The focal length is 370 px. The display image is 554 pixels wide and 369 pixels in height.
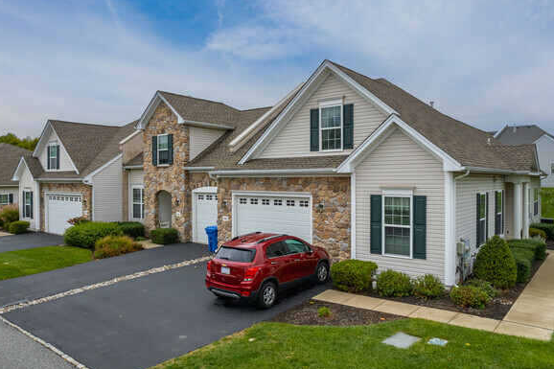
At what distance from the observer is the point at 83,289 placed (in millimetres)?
11746

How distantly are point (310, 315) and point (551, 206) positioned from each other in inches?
348

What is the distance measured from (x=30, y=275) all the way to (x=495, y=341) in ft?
48.7

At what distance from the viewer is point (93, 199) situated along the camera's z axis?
2126 cm

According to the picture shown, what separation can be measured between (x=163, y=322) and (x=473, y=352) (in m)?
6.49

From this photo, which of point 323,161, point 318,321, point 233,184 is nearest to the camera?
point 318,321

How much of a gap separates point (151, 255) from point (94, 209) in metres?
7.19

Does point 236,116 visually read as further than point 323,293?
Yes

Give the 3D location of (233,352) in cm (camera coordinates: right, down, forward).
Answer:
(-80, 309, 686)

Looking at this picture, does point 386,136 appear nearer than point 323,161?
Yes

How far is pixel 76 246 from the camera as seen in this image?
19.0 meters

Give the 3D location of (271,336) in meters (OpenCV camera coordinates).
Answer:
(-0.11, 3.07, 7.52)

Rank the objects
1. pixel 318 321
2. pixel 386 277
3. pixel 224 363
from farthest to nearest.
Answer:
1. pixel 386 277
2. pixel 318 321
3. pixel 224 363

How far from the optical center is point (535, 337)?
24.0 feet

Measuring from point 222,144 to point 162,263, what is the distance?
24.4 ft

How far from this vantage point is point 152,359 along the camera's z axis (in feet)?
22.5

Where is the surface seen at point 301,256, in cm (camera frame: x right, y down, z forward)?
(70, 206, 1067)

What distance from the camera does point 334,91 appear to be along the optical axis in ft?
44.7

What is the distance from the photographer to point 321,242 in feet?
42.0

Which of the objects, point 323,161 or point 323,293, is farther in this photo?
point 323,161

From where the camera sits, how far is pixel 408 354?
6597mm

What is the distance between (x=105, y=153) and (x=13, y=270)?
35.7 feet

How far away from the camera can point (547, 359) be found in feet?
20.7
